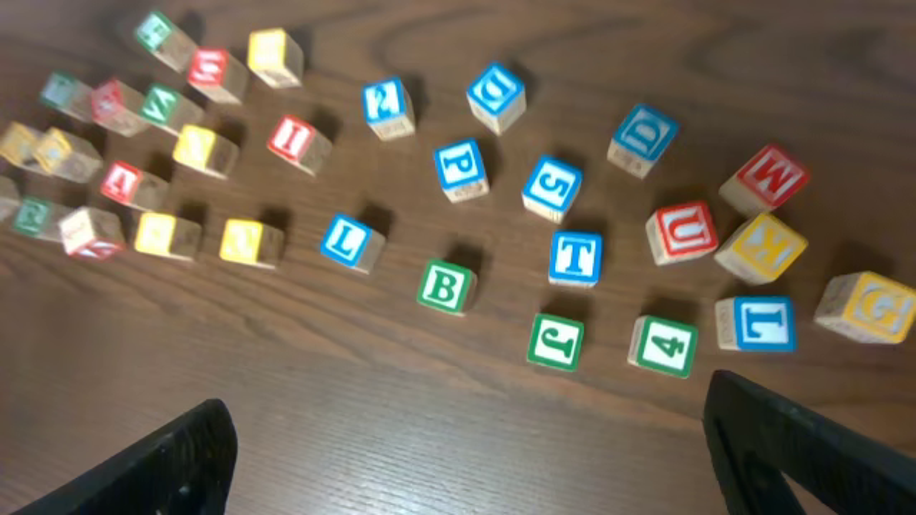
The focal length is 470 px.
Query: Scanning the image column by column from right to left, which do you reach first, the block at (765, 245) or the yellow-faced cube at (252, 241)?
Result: The block.
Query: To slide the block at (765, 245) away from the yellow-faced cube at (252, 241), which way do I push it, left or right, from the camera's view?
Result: Right.
